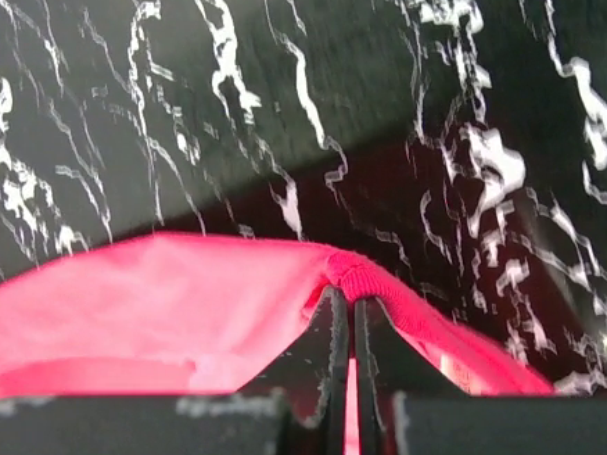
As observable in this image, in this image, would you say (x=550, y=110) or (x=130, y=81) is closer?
(x=550, y=110)

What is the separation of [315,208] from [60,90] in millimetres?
197

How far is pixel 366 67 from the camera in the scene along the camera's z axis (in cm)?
29.2

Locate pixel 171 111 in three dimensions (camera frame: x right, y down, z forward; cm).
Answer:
(-8.3, -7.3, 35.2)

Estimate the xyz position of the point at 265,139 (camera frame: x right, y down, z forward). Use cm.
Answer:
(-2.2, -5.3, 33.1)

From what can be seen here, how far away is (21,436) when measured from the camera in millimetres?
34

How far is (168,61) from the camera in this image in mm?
342

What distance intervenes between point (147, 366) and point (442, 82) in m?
0.273

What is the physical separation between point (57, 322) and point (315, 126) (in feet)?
0.778

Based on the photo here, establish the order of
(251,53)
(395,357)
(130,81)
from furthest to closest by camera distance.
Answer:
(130,81) → (251,53) → (395,357)

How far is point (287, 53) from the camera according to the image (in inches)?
12.15

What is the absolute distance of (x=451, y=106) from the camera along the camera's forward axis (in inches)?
11.01

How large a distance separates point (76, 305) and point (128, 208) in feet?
0.247

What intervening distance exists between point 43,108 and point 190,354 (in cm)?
19.9

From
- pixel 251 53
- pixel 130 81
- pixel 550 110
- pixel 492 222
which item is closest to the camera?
pixel 550 110

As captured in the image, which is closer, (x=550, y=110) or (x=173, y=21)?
(x=550, y=110)

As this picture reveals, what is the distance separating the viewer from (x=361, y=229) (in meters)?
0.323

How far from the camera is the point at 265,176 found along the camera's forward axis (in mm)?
339

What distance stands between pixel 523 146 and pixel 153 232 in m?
0.251

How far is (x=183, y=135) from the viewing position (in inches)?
13.92

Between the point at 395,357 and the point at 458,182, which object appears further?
the point at 458,182

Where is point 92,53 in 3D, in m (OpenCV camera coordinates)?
(-0.136, -0.112, 0.363)

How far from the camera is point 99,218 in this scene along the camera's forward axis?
405 millimetres
